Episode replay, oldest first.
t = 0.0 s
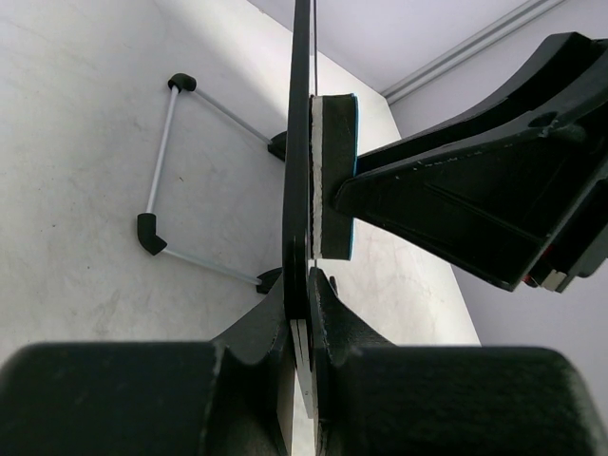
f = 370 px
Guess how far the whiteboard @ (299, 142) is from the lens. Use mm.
approximately 101 mm
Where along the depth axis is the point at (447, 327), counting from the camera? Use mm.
approximately 571 mm
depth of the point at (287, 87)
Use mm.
approximately 462 mm
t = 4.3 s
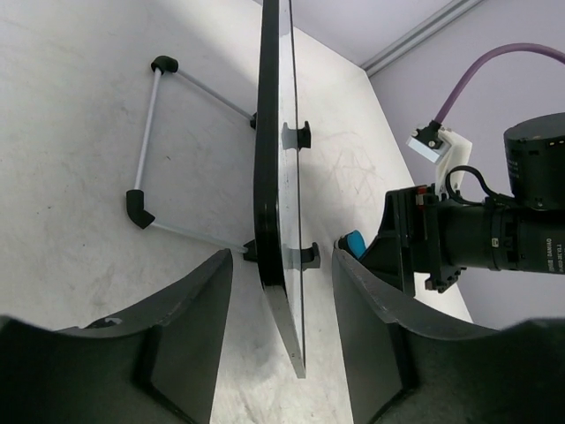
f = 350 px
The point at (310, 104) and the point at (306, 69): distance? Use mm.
approximately 82 mm
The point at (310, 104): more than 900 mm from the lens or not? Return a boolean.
false
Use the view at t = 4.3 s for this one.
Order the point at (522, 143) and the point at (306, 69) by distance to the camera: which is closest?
the point at (522, 143)
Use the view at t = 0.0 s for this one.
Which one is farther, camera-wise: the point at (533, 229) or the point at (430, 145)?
the point at (430, 145)
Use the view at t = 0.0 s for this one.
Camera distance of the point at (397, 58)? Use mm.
approximately 709 mm
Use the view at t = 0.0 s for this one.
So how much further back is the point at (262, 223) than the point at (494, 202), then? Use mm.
approximately 183 mm
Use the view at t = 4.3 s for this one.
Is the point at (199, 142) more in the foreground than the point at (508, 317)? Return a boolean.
true
